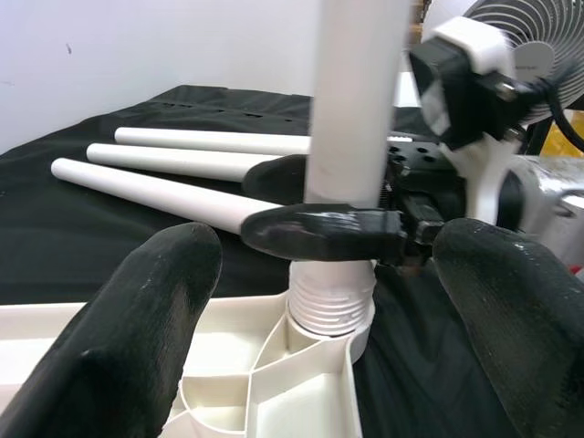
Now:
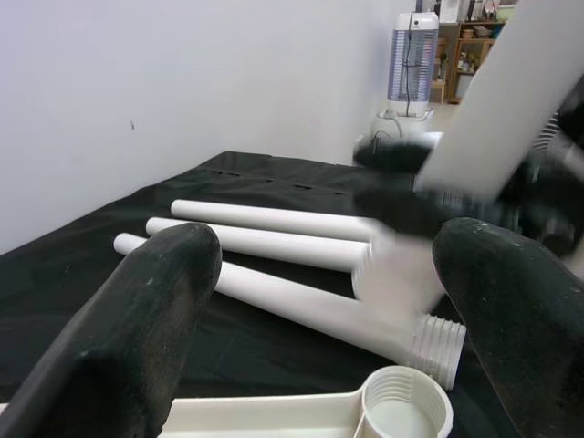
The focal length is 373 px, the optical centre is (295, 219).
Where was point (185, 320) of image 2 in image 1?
on the gripper
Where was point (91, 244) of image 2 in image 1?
[27, 170]
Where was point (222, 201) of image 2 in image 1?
[169, 128]
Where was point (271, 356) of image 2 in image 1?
hidden
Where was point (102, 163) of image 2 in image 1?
[36, 89]
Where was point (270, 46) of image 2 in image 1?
out of view
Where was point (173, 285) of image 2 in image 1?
on the gripper
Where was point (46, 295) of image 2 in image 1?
out of view
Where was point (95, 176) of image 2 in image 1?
[29, 102]
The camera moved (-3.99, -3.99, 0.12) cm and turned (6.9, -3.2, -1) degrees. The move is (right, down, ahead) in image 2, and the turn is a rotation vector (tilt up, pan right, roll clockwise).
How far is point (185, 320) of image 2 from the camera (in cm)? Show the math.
Same point in image 1: it moves with the camera, so can't triangulate
Depth by eye ≈ 7.6 cm
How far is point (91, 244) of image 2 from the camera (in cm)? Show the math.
Same point in image 1: (27, 170)
Lens distortion: small
Corrected for the turn = (27, 170) rotated by (-6.9, 3.2, 1) degrees = (60, 212)
Disparity in y = 212 - 244 = -32 px
Pixels from centre = 212 - 219 = -7 px
Depth = (focal length * move down - pixels from centre * move ahead) / disparity = (373 * (-3.99) - (-7) * 0.12) / (-32) = (-1488.27 - (-0.84)) / (-32) = -1487.43 / (-32) = 46.5 cm
